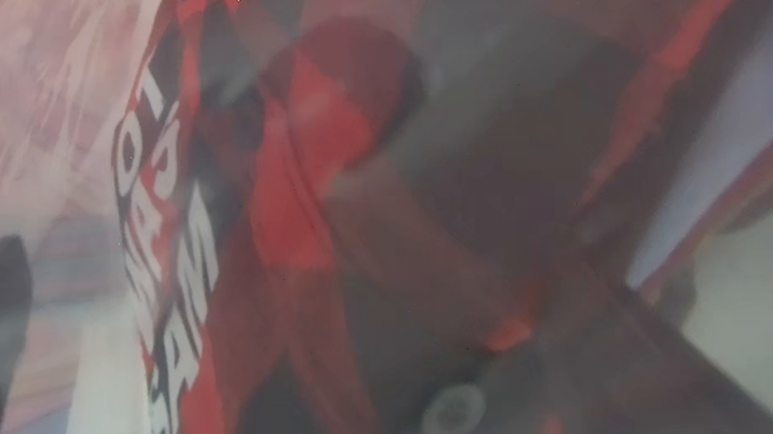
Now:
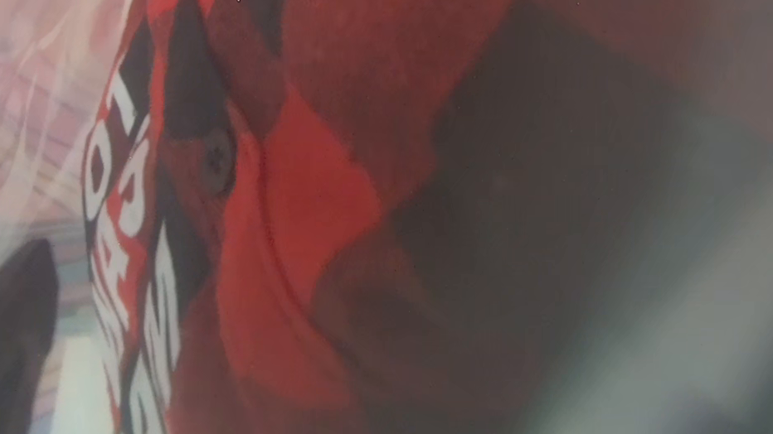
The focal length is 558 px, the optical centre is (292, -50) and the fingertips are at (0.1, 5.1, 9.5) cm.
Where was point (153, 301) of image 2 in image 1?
[187, 247]
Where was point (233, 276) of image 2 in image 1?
[266, 203]
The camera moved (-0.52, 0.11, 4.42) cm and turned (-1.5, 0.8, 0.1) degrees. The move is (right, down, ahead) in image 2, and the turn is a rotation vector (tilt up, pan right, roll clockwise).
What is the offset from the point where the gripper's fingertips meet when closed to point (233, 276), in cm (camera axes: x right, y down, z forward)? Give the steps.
Match in image 1: (266, 203)
Lens distortion: small
With the camera's turn undone = (266, 203) rotated by (1.5, -0.8, -0.1) degrees = (259, 186)
Shift in y = 186 - 276 = -90 px
Pixels from centre = 186 - (-50) = 236 px
Depth = (focal length × move down - pixels from centre × move ahead) / shift = (558 × 0.11 - 236 × 4.42) / (-90) = (61.38 - 1043.12) / (-90) = -981.74 / (-90) = 10.9 cm
Right of the camera ≈ -1.1 cm
Down from the camera ≈ 5.9 cm
From the fingertips = (right, down, depth) - fingertips = (-1.1, 5.9, 10.9) - (0.1, 5.1, 9.5) = (-1.2, 0.8, 1.4) cm
Is that point where the fingertips would close? maybe
